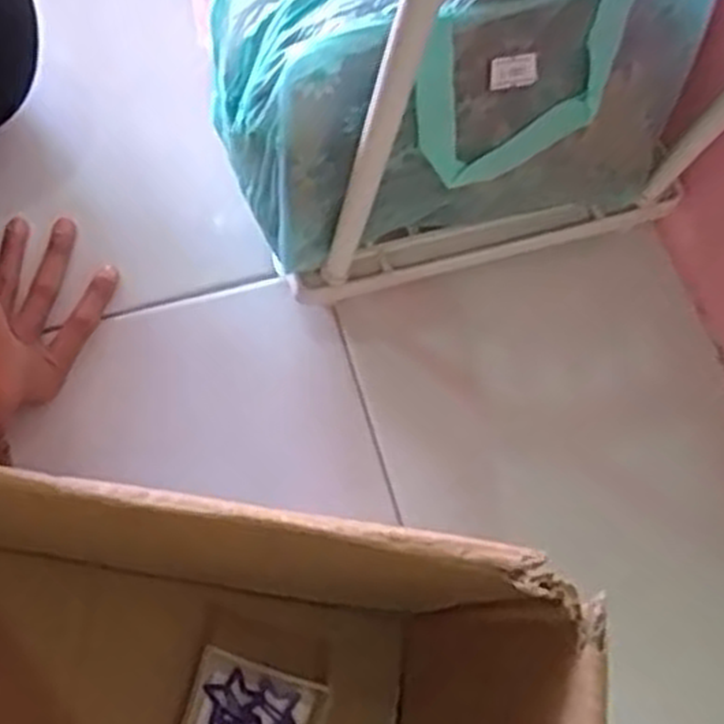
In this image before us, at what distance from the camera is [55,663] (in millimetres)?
436

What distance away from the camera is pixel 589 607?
0.29 m

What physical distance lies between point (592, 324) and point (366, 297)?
133 mm

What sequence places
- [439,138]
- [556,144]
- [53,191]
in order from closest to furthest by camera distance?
1. [439,138]
2. [556,144]
3. [53,191]

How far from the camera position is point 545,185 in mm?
461

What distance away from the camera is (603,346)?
0.56m

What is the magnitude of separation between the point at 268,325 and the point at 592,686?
0.28 metres

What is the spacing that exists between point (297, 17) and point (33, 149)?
0.21 meters

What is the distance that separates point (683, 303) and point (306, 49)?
0.942ft

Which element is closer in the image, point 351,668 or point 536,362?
point 351,668

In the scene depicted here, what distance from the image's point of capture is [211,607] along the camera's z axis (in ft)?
1.50

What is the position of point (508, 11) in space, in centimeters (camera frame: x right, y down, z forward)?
(5.6, -14.2, 40.6)

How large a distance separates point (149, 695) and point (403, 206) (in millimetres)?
263

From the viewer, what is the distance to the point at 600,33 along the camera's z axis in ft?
1.40

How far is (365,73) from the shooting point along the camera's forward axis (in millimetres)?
388

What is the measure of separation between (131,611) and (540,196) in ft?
0.92

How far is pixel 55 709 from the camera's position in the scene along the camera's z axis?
0.43 meters

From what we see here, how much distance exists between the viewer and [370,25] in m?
0.38

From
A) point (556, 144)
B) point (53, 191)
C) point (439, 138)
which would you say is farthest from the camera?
point (53, 191)

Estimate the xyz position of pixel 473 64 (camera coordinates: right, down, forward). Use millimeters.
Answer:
(42, -120, 401)

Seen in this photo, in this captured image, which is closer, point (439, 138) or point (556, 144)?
point (439, 138)

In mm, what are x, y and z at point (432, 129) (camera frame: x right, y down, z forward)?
(26, -96, 407)
